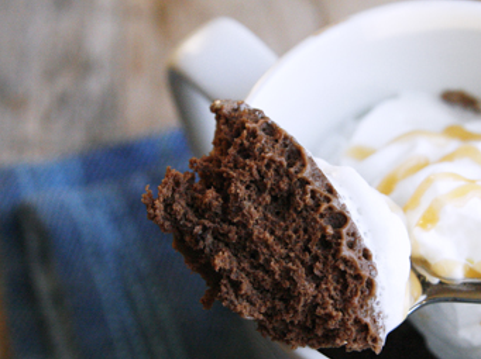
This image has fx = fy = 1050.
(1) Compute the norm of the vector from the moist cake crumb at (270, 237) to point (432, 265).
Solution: around 3.7 cm
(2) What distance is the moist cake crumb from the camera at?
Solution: around 18.6 cm
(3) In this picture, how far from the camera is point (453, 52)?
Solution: around 23.6 cm
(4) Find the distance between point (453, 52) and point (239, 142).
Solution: around 7.1 cm
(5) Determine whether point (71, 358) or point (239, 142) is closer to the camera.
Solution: point (239, 142)
